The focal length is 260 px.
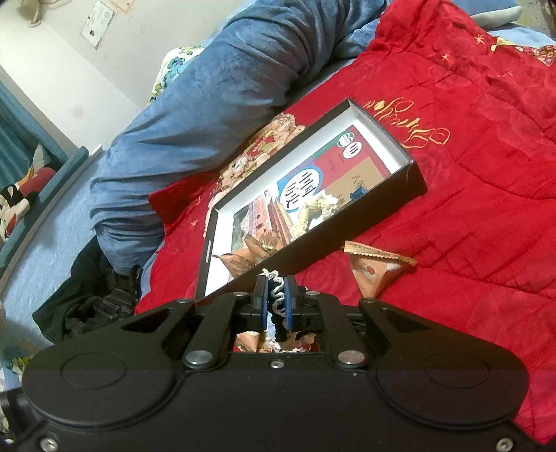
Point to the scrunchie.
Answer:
(276, 296)

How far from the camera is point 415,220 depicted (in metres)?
0.21

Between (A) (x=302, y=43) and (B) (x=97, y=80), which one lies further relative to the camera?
(B) (x=97, y=80)

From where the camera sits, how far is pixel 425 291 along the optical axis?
0.17 meters

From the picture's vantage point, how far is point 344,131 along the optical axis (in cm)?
37.8

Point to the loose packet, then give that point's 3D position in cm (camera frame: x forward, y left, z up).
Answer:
[375, 271], at (18.7, -7.7, -4.1)

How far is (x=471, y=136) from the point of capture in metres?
0.21

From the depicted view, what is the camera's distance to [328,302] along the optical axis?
0.296 ft

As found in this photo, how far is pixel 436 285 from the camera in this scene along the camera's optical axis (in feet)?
0.55

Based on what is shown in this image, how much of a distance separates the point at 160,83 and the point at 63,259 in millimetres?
916

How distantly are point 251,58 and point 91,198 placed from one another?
26.41 inches

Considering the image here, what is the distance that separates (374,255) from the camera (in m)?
0.19

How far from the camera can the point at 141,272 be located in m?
0.72

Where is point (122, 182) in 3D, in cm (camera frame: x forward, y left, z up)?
(66.2, 45.4, 10.8)

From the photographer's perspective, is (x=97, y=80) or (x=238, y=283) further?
(x=97, y=80)

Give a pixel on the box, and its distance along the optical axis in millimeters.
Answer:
[413,181], 215 millimeters

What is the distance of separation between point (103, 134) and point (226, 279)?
1215mm

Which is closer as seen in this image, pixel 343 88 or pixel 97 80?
pixel 343 88

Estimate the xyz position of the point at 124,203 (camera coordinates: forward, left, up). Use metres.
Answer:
(0.667, 0.447, 0.045)

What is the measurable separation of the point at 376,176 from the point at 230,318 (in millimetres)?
253
